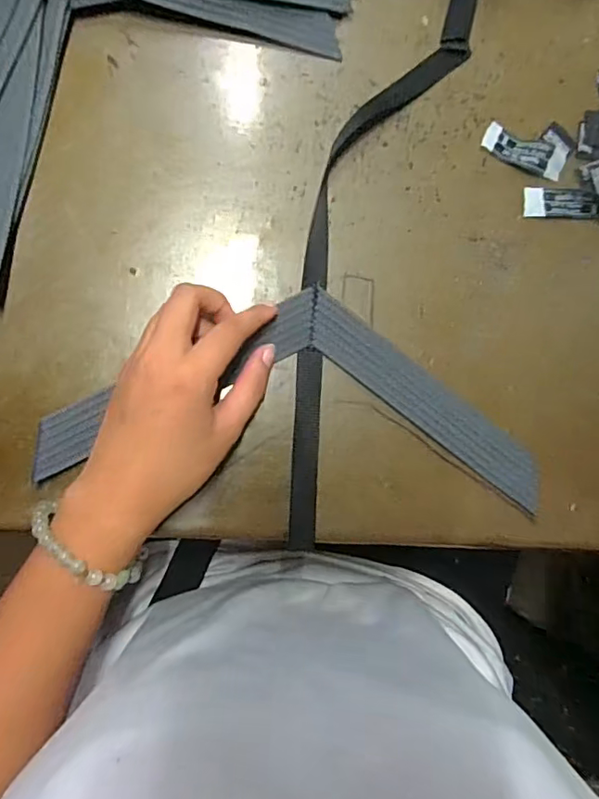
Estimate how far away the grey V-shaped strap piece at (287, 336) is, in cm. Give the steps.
Opposite edges: (37, 430), (533, 461)
Real size: about 30.8 cm
Size in pixels = sqrt((533 - 37)^2 + (461 - 430)^2) = 497 px
Focal length: about 540 px
Depth = focal length * real size / size in pixels = 540 * 30.8 / 497 = 33.5 cm
